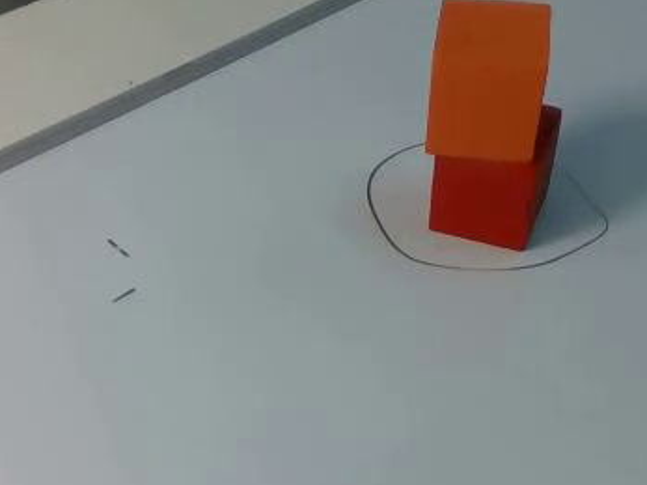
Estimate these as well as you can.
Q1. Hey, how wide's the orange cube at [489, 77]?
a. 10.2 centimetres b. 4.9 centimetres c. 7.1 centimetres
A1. b

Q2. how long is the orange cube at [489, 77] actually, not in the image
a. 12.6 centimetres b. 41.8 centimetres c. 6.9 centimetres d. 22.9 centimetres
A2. c

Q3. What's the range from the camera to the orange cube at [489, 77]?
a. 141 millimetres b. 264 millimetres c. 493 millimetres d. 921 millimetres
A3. c

